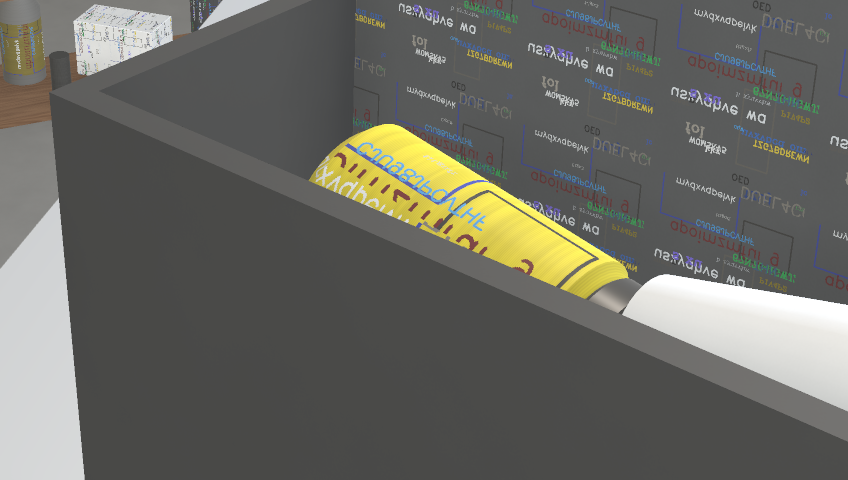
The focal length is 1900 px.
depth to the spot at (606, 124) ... 71 cm
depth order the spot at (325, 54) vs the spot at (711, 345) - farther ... the spot at (325, 54)
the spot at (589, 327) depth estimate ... 56 cm
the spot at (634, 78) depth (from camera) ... 70 cm
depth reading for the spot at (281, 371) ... 66 cm
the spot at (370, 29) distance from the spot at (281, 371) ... 17 cm
